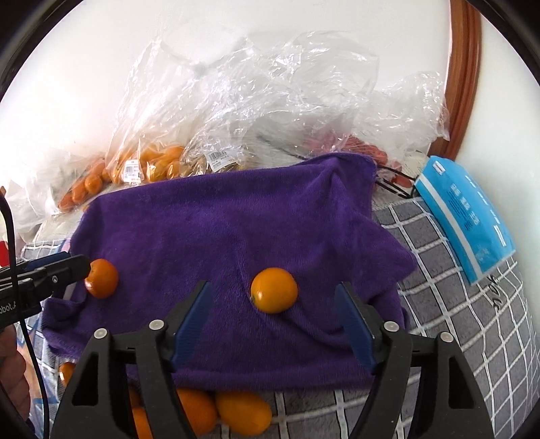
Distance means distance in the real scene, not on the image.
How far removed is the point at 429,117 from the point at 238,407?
43.0cm

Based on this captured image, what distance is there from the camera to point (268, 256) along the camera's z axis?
18.8 centimetres

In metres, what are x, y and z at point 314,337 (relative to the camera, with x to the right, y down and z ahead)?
(0.030, 0.079, 0.137)

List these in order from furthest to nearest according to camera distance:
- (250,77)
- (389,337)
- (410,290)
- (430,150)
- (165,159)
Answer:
(430,150)
(165,159)
(250,77)
(410,290)
(389,337)

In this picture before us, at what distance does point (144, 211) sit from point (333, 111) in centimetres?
25.3

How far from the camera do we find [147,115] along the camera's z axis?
9.64 inches

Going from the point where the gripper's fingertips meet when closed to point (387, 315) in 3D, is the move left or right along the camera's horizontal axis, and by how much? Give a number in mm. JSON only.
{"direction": "right", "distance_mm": 79}

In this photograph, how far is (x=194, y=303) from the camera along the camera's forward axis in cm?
8.5

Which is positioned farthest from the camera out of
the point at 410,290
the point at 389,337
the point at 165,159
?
the point at 165,159

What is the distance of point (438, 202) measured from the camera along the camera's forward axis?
0.634 ft

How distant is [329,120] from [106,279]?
29.1 centimetres

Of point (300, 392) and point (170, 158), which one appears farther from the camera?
point (170, 158)

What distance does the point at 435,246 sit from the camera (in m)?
0.18

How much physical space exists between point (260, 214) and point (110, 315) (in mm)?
194

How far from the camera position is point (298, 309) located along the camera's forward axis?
6.02 inches

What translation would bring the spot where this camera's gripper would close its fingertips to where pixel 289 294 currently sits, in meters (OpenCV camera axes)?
(0.009, 0.008, 0.012)

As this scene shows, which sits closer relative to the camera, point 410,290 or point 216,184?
point 410,290

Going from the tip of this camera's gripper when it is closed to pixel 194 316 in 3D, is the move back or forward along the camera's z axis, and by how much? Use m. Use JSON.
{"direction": "back", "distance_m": 0.048}

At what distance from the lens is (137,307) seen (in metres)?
0.15

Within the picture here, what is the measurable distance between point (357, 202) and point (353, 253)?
70mm

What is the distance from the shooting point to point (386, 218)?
0.22 meters

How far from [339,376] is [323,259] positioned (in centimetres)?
10.5

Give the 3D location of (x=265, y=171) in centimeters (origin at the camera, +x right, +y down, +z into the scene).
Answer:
(-1.0, -6.7, 22.9)

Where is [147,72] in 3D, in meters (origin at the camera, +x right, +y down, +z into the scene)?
(-0.178, -0.221, 0.187)

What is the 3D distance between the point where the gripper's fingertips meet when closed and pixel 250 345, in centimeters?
5.3

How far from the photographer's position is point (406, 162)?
29.5 cm
